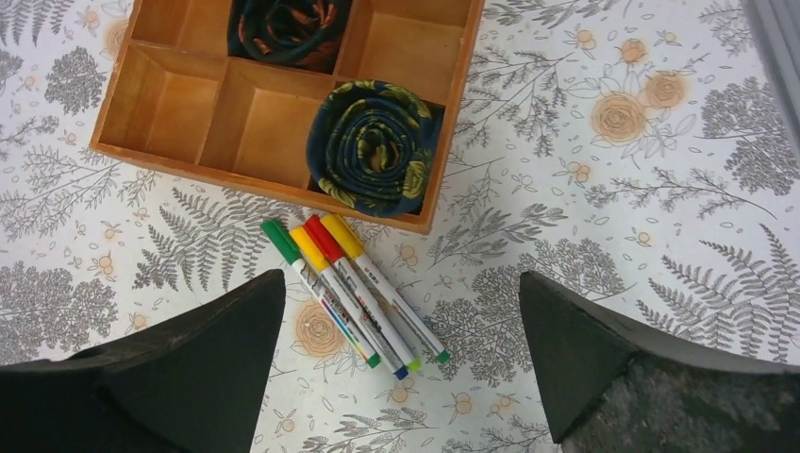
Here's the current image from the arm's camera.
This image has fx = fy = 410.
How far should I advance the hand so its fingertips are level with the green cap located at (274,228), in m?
0.123 m

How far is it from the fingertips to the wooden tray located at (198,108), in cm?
29.0 cm

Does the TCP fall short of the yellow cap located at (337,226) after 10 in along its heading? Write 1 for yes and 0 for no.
0

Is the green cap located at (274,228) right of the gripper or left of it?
Left

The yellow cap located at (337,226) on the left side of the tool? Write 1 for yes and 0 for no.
1

